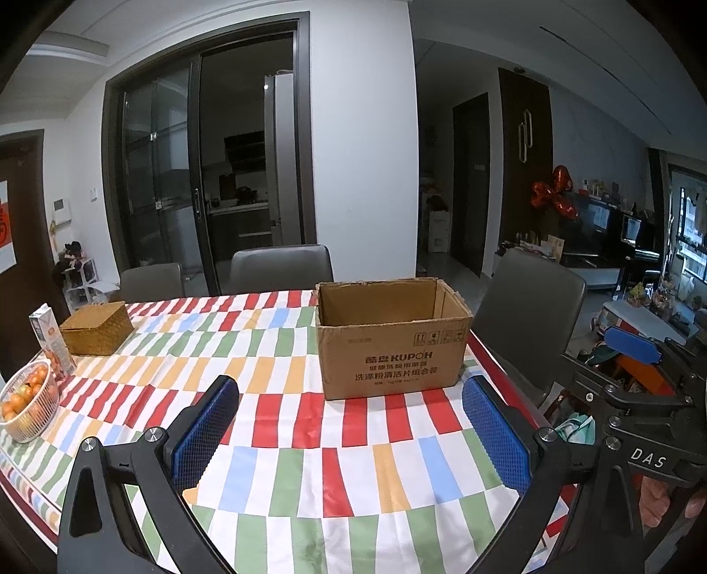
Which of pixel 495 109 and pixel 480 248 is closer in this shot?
pixel 495 109

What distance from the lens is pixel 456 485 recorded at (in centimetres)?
27.4

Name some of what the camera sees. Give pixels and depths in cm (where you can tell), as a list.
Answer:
- tablecloth [309, 477]: 30.1 cm
- woven box [97, 328]
- table [283, 446]: 34.6 cm
- cardboard box [389, 340]: 37.9 cm
- carton [51, 345]

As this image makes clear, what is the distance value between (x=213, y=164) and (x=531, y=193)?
391.7 cm

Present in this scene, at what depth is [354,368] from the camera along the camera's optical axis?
0.399 metres

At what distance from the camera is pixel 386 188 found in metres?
1.428

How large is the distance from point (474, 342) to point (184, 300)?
2.926 feet

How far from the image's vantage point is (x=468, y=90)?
7.463 feet

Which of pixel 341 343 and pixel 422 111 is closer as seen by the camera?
pixel 341 343

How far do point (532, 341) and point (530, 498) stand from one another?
86.1cm

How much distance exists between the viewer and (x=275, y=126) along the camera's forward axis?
4.605ft

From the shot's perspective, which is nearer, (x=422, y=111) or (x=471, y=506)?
(x=471, y=506)

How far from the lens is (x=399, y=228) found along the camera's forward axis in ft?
5.047

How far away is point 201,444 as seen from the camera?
0.076 meters

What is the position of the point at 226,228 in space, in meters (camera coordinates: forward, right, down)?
(3.319, -1.666, -0.972)

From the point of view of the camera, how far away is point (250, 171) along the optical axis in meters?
3.243

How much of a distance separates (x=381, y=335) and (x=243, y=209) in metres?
3.437

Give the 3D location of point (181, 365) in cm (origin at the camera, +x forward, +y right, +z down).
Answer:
(50.3, -37.0, 14.4)
